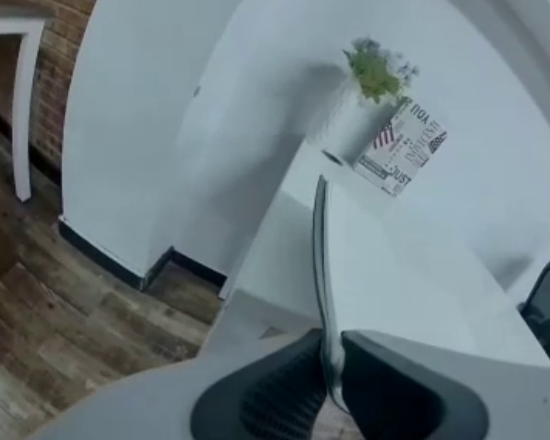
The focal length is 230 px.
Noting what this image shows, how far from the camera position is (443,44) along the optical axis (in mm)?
445

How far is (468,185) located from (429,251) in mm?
426

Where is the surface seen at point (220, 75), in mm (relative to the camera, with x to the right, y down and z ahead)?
(-148, -357, 541)

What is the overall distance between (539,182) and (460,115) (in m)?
0.481

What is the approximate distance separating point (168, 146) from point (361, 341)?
617 millimetres

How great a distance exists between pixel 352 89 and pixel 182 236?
807mm

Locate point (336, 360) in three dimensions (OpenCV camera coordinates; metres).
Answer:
(0.025, 0.064, 0.093)

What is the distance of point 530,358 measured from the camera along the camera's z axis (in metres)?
0.261

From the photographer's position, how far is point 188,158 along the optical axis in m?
0.690

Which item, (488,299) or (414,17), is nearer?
(488,299)

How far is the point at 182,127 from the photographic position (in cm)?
54.6

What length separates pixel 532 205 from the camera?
579mm

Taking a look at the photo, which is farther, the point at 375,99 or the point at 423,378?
the point at 375,99

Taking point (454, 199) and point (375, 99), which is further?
point (454, 199)

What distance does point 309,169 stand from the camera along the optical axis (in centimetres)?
43.6

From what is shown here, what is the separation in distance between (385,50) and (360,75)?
0.080 meters

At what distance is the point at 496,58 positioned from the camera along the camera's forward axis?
1.338 feet

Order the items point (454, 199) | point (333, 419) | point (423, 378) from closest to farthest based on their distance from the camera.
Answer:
1. point (423, 378)
2. point (454, 199)
3. point (333, 419)

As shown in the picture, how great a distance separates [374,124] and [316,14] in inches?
13.61

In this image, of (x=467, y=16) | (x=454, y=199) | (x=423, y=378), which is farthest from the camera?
(x=454, y=199)

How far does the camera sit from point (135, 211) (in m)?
0.692

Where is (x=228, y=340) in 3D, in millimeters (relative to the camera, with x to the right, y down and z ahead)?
(-56, 133, 252)

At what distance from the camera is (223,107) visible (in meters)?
0.673
